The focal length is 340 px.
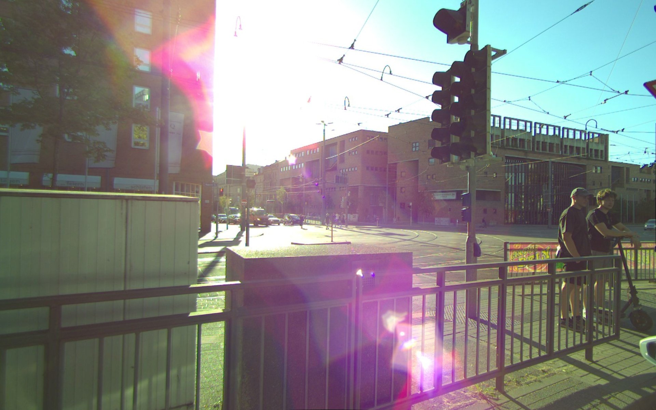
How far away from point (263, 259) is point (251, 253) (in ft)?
6.33

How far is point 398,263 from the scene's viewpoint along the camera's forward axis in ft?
33.9

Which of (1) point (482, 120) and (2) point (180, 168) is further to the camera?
(2) point (180, 168)

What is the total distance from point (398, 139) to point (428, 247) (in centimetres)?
6259

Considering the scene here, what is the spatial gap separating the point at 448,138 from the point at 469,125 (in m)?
0.49

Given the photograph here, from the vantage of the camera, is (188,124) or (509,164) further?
(509,164)

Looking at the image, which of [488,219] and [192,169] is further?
[488,219]

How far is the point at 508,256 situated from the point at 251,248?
9643 mm

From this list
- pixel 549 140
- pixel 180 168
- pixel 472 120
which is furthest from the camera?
pixel 549 140

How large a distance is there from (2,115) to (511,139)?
73.5 metres

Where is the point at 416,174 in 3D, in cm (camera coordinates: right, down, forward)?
(1809, -664, 7061)

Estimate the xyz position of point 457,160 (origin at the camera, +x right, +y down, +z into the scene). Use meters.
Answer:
(1.81, -0.65, 4.81)

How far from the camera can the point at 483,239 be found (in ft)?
67.6

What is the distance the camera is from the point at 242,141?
32209mm

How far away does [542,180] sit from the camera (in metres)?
65.1

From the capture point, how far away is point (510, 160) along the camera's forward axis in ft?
213

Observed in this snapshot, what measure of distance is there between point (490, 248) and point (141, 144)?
2436cm

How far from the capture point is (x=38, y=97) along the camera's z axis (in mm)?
11107

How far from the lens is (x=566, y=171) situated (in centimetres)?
6700

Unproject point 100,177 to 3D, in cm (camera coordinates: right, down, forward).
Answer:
(-1621, -201, 2371)

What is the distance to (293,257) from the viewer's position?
37.8 ft

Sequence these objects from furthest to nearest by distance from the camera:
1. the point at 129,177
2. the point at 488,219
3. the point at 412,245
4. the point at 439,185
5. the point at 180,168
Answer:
the point at 439,185
the point at 488,219
the point at 180,168
the point at 129,177
the point at 412,245

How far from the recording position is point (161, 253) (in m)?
11.5
